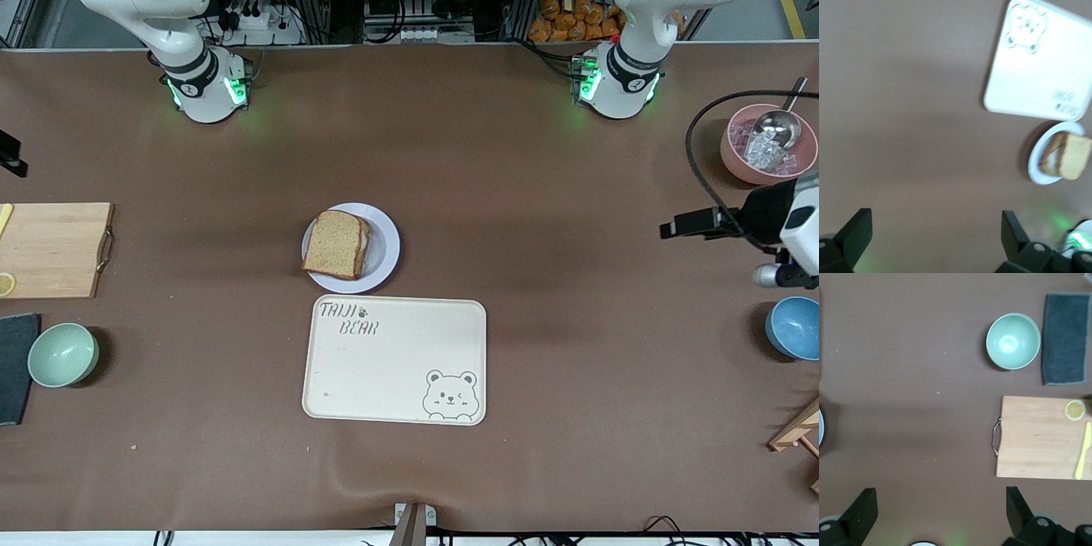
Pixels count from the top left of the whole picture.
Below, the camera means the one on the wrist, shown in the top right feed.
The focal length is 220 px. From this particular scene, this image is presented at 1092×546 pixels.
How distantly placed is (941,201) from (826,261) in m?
0.552

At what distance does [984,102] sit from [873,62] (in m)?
0.273

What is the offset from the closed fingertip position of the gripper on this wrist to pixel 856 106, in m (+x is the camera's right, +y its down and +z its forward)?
(-0.187, -0.124, 0.278)

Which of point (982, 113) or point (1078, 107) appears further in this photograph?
point (1078, 107)

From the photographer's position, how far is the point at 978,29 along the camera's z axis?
0.483 meters

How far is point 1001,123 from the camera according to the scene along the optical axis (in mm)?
607

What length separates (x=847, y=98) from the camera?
16.88 inches

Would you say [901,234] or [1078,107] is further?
[1078,107]

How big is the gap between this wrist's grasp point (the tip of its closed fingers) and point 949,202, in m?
0.491

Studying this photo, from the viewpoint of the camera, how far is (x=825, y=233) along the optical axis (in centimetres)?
51.7

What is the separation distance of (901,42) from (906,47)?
1.4 cm

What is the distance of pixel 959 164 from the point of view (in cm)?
60.1

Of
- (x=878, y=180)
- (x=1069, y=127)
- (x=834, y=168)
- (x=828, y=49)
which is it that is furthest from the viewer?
(x=1069, y=127)

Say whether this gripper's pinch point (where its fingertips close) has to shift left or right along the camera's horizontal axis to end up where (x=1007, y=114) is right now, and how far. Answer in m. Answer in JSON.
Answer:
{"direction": "right", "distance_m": 0.155}

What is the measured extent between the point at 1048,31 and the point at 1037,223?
691mm

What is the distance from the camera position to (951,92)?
514mm

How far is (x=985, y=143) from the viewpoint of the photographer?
610 millimetres

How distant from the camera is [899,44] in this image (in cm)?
43.1

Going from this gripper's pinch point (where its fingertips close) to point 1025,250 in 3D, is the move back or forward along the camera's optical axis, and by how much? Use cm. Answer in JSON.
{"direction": "back", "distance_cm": 5.9}

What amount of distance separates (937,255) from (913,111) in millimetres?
491

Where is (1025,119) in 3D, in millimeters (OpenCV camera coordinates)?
(201, -50, 636)

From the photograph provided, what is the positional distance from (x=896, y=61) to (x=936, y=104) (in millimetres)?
129

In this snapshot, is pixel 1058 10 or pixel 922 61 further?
pixel 1058 10

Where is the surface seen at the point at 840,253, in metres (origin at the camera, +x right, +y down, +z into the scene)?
(-0.052, 0.053, 0.097)

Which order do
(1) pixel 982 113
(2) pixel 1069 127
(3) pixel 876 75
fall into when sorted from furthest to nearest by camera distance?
(2) pixel 1069 127 → (1) pixel 982 113 → (3) pixel 876 75

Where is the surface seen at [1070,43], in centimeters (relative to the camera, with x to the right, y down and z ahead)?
(30.9, -24.9, 59.5)

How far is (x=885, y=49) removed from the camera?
42.5cm
